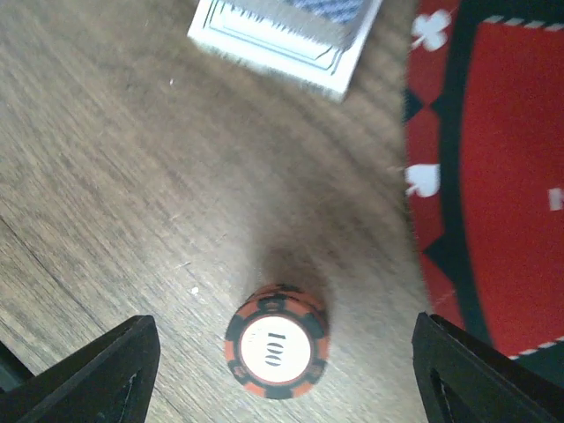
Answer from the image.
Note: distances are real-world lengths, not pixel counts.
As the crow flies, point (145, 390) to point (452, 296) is twelve centimetres.
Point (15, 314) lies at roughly seventeen centimetres from the camera.
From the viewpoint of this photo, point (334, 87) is thirteen centimetres away.
